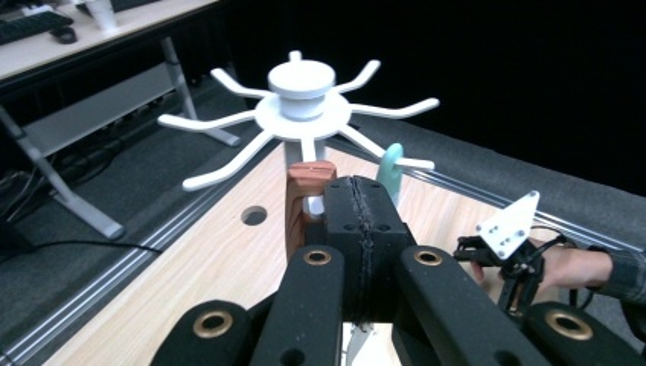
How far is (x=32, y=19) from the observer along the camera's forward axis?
1.105 metres

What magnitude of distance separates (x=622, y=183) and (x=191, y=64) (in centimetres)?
250.1

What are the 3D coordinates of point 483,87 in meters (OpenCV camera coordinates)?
(0.684, -0.407, 1.403)

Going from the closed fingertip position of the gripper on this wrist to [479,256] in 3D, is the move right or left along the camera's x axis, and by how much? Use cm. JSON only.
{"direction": "right", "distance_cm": 20.7}

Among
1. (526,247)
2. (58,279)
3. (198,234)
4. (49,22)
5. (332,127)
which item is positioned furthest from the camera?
(58,279)

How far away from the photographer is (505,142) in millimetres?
1516

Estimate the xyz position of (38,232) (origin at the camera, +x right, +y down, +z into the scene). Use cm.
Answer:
(-125.1, 21.7, 144.2)

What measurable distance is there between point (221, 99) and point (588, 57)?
6.399ft

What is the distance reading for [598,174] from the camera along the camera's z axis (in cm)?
139.3

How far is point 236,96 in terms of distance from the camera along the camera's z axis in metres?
2.251

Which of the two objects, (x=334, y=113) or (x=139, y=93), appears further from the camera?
(x=139, y=93)

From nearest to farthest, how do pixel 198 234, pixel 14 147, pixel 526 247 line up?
pixel 526 247
pixel 198 234
pixel 14 147

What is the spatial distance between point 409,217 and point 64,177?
1.829m

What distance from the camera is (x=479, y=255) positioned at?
1.499 ft

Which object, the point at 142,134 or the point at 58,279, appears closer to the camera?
the point at 58,279

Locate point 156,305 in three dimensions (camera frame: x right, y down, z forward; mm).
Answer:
(-258, 189, 508)

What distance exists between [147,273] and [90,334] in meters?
0.109

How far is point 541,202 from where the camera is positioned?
4.826 feet

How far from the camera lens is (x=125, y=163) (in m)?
1.762

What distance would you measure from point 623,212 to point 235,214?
1.685 metres

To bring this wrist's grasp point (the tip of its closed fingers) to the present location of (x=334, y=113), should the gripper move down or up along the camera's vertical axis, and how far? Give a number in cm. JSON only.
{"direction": "up", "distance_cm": 3.5}

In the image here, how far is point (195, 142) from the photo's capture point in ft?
6.203

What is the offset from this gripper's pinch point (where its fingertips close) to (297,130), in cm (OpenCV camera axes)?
(-1.9, -2.8, 1.4)

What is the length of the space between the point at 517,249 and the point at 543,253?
1.79 inches

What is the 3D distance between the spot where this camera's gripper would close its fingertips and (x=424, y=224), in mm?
537

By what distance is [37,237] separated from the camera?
4.674ft
